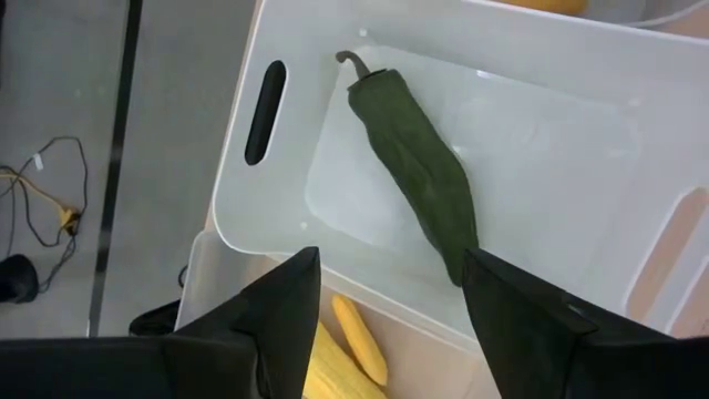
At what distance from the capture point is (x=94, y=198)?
5.424 feet

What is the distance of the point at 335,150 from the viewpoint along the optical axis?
242 mm

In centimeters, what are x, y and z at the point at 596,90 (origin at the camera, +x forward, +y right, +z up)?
(17.2, 11.6, 5.5)

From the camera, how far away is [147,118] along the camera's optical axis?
4.840 feet

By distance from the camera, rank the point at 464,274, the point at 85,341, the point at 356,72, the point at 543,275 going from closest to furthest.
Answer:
the point at 85,341
the point at 464,274
the point at 543,275
the point at 356,72

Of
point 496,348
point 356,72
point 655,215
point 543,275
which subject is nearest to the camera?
point 496,348

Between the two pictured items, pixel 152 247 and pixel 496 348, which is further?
pixel 152 247

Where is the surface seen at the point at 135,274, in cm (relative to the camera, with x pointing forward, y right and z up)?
(161.1, -100.6, -32.3)

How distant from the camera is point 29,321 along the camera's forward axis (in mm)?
1962

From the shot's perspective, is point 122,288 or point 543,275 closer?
point 543,275

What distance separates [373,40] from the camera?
21.3 centimetres

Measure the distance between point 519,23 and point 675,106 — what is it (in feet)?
0.253

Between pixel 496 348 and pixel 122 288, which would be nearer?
pixel 496 348

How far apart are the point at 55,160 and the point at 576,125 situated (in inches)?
87.23

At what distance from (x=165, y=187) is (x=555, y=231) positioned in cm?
157.5

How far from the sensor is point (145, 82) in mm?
1459

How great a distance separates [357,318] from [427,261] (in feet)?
0.204

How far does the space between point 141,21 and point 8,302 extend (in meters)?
1.708

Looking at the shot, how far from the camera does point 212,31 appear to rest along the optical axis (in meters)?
1.311

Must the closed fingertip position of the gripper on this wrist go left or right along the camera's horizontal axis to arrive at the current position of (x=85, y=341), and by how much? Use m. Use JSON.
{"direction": "left", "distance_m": 0.037}

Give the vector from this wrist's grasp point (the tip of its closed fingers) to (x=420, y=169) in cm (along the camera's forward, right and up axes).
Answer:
(8.1, 2.3, 3.7)

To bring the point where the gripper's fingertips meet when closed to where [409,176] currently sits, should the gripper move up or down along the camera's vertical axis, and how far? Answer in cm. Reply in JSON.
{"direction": "up", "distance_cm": 3.3}

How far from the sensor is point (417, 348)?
0.237 meters

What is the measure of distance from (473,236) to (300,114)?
12.3 centimetres

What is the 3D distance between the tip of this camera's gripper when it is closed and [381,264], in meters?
0.114

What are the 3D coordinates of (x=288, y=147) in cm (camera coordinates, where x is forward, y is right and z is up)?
(22.0, -4.3, 3.4)

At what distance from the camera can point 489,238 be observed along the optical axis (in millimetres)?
213
